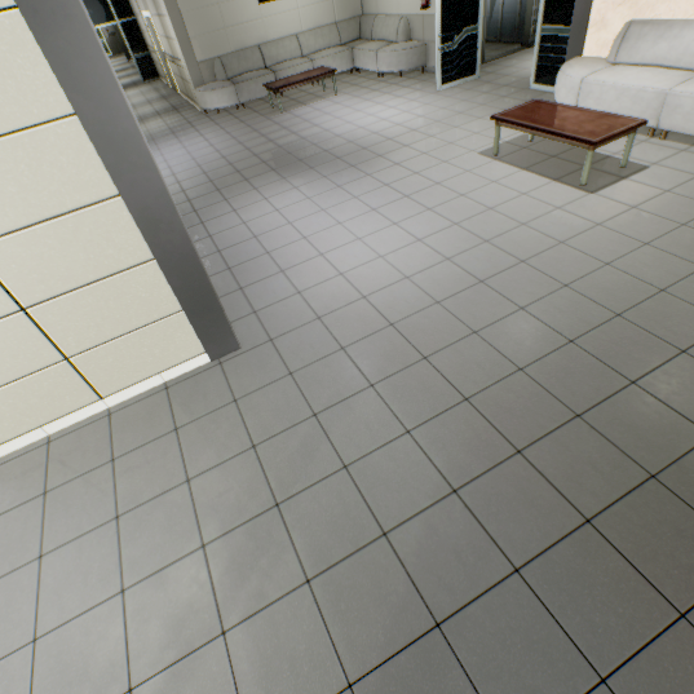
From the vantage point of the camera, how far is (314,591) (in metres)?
2.33

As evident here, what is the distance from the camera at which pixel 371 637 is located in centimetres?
215

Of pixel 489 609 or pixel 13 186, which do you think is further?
pixel 13 186

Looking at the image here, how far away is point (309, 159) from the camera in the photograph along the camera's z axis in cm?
693

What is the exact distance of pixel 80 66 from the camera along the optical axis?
7.03 ft

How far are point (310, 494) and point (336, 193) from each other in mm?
4430

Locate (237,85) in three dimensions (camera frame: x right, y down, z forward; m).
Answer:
(-2.72, -6.44, 9.78)

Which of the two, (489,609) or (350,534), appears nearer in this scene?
(489,609)

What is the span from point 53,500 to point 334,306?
2.72 metres

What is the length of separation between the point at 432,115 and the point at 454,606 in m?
7.77

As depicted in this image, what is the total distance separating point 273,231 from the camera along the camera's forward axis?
17.4 feet

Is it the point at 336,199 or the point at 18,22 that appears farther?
the point at 336,199

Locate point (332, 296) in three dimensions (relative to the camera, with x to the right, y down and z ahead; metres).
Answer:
(-0.15, -0.52, 4.15)

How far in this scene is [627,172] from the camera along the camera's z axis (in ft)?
16.3

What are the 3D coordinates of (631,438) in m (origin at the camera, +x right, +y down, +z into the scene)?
(1.76, 0.56, 2.67)

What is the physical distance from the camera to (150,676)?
216 cm

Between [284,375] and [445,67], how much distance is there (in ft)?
26.3

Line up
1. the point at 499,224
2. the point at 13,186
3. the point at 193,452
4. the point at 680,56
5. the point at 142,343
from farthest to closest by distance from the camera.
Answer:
the point at 680,56 → the point at 499,224 → the point at 142,343 → the point at 193,452 → the point at 13,186

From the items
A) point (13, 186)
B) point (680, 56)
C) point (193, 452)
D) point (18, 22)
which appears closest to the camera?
point (18, 22)

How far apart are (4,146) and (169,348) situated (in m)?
1.76

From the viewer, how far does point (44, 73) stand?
2111mm

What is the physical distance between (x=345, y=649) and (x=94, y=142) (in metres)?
3.13

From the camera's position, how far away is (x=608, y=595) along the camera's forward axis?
7.02ft
